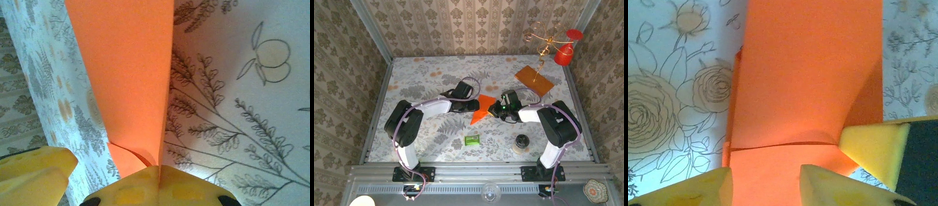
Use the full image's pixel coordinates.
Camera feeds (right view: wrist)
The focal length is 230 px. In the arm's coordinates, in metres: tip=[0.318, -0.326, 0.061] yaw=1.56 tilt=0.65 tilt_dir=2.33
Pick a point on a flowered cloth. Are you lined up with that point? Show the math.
Flowered cloth: at (642, 39)
Spot straight below the gripper: (732, 153)
Gap right in the picture: about -0.044 m
Gap up in the picture: about 0.061 m
Picture right, in the arm's axes = (cos(yaw), sin(yaw)) = (cos(1.56), sin(1.56)) = (0.011, 1.000)
Picture up, in the arm's axes = (-sin(yaw), cos(yaw)) = (-1.000, 0.011)
Move = gap right * picture right + gap up * picture up = -0.044 * (0.011, 1.000) + 0.061 * (-1.000, 0.011) = (-0.061, -0.043) m
Target = tip + move = (0.318, -0.326) + (-0.061, -0.043) = (0.257, -0.369) m
Distance to move = sqrt((-0.061)^2 + (-0.043)^2) = 0.075 m
Lined up (within 0.02 m)? 0.075 >= 0.02, so no
